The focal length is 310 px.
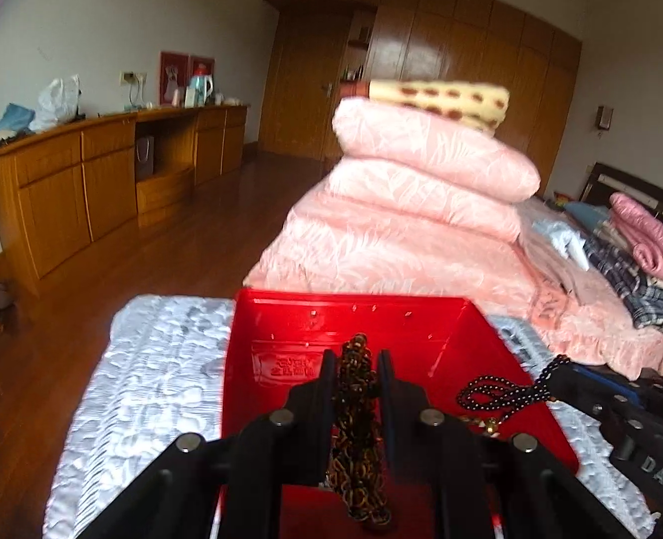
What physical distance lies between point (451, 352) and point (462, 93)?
80.6cm

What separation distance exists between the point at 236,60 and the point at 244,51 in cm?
20.9

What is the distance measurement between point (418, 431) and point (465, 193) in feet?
2.950

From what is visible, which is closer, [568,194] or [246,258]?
[246,258]

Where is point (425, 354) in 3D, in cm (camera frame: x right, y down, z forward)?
(11.1, 10.0, 34.3)

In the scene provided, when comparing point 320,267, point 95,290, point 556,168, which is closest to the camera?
point 320,267

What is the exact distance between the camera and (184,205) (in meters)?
1.928

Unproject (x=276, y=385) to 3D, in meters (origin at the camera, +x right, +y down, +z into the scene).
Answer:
(-0.052, 0.106, 0.268)

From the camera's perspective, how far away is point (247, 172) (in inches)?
111.33

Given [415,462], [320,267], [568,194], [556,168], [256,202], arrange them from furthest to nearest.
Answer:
[556,168] > [568,194] > [256,202] > [320,267] > [415,462]

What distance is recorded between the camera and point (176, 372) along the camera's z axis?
25.5 cm

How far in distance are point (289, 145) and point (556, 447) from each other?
13.329 ft

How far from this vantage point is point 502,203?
849mm

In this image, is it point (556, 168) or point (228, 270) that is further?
point (556, 168)

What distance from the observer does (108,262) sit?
1.232 metres

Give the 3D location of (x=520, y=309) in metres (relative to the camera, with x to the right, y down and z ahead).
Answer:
(0.506, 0.102, 0.708)

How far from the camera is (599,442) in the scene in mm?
210

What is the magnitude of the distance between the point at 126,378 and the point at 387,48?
11.426ft

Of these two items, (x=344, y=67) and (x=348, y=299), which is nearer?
(x=348, y=299)

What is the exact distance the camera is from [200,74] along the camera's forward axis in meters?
2.121

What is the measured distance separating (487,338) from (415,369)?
9.9cm

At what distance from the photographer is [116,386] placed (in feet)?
0.724

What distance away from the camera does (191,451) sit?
62 mm
